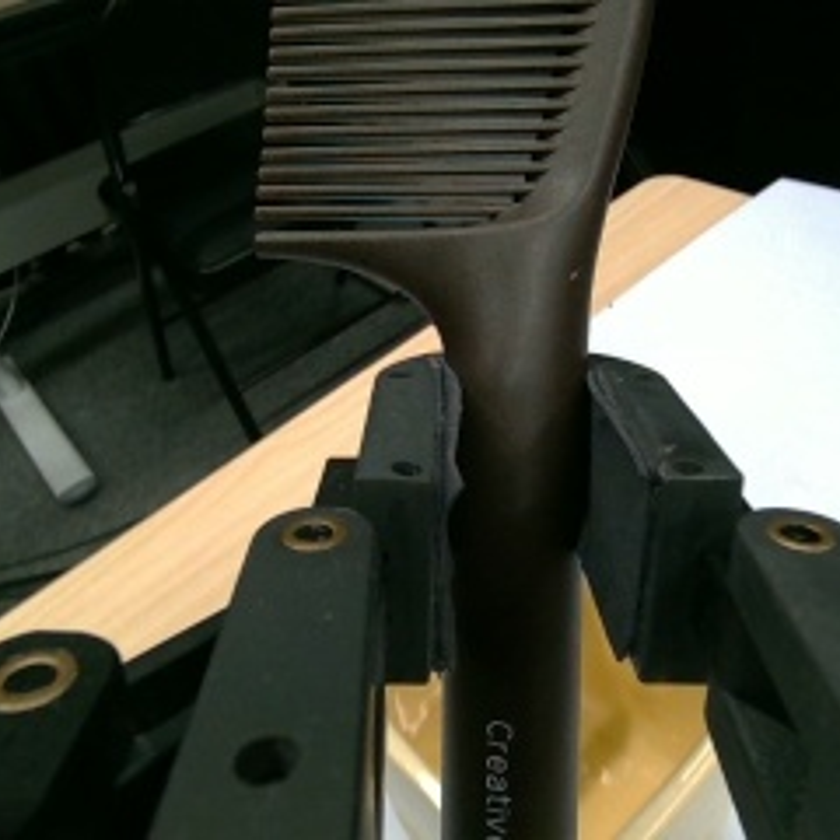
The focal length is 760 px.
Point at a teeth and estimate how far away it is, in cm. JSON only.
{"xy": [418, 85], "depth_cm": 9.7}
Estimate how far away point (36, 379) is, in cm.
157.5
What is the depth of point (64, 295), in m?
1.806
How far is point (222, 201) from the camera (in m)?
1.107
